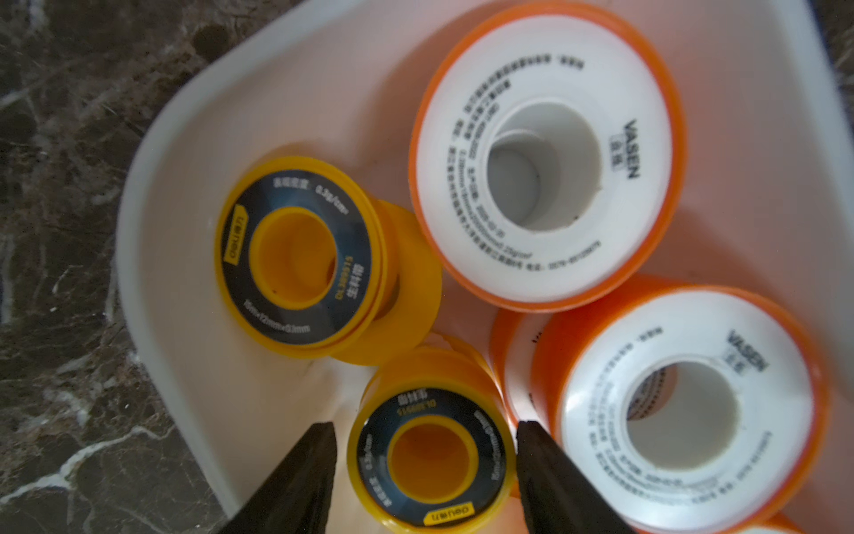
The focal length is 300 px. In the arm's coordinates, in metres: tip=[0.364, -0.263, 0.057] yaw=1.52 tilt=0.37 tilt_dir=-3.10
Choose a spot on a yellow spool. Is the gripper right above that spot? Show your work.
Yellow spool: at (431, 455)
Going straight down, the gripper lands at: (424, 429)
Error right in the image ≈ 0.002 m
Error up in the image ≈ -0.009 m
Image right, in the arm's axes = (cos(yaw), sin(yaw)) = (cos(1.52), sin(1.52)) = (0.051, 0.999)
Image up, in the arm's axes = (-sin(yaw), cos(yaw)) = (-0.999, 0.051)
Move = error right * image right + error up * image up = 0.002 * (0.051, 0.999) + (-0.009) * (-0.999, 0.051) = (0.009, 0.002) m
Target = tip + move = (0.364, -0.263) + (0.009, 0.002) = (0.373, -0.261) m
Distance to move = sqrt(0.009^2 + 0.002^2) = 0.009 m
Lined up (within 0.02 m)? 0.009 < 0.02, so yes
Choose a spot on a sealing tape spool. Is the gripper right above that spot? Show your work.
Sealing tape spool: at (570, 240)
Going straight down, the gripper lands at: (424, 429)
Error right in the image ≈ 0.040 m
Error up in the image ≈ 0.057 m
Image right, in the arm's axes = (cos(yaw), sin(yaw)) = (cos(1.52), sin(1.52)) = (0.051, 0.999)
Image up, in the arm's axes = (-sin(yaw), cos(yaw)) = (-0.999, 0.051)
Move = error right * image right + error up * image up = 0.040 * (0.051, 0.999) + 0.057 * (-0.999, 0.051) = (-0.055, 0.043) m
Target = tip + move = (0.364, -0.263) + (-0.055, 0.043) = (0.309, -0.220) m
Distance to move = sqrt((-0.055)^2 + 0.043^2) = 0.070 m
Lined up (within 0.02 m)? 0.070 >= 0.02, so no
